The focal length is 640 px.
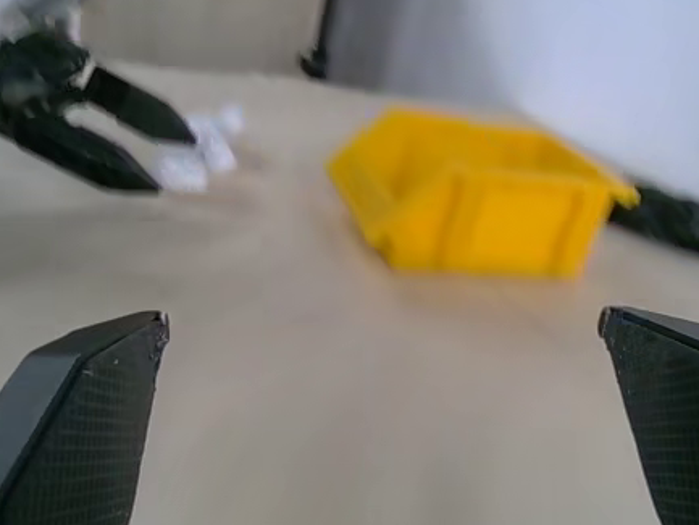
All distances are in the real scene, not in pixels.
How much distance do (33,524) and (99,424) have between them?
0.052 feet

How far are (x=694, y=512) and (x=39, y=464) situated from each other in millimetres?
73

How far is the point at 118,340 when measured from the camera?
8.3 centimetres

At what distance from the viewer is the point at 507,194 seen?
0.402m

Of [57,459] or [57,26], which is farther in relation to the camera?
[57,26]

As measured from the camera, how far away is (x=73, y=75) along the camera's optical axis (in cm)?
36.4

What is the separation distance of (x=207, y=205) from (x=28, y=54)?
146 millimetres

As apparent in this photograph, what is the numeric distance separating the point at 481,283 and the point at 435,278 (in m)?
0.034

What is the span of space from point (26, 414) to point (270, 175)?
471mm

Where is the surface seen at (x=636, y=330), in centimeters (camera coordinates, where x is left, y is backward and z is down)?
(-4.2, -9.3, 1.0)

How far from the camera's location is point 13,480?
2.27 inches

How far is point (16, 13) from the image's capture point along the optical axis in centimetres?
33.9

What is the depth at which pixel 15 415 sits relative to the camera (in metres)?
0.065

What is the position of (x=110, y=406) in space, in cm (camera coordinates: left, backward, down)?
(2.9, -7.8, 1.8)

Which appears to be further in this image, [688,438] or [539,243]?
[539,243]

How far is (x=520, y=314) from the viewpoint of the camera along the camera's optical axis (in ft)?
1.301

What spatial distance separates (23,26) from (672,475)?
0.370m

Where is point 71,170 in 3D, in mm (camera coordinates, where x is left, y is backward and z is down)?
(152, -355, -50)

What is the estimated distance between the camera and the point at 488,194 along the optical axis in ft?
1.306

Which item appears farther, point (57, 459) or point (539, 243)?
point (539, 243)

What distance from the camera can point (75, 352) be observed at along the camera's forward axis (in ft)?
0.249
